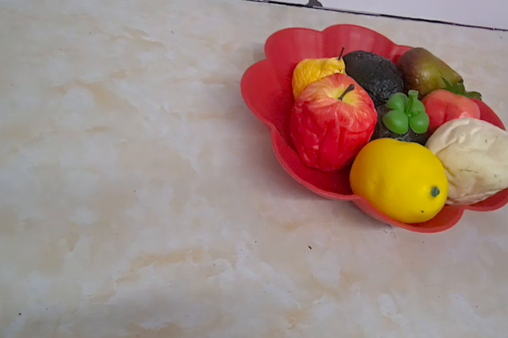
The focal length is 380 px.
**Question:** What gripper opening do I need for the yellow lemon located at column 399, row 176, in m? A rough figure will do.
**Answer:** 0.07 meters

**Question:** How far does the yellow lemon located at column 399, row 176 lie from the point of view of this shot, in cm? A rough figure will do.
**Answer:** 27 centimeters

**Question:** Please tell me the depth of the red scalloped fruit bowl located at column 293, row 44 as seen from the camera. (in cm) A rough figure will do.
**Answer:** 39 centimeters

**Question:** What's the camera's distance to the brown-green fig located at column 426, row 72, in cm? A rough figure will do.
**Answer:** 38 centimeters

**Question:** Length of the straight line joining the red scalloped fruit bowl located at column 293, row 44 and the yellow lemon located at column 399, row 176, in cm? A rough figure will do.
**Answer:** 19 centimeters

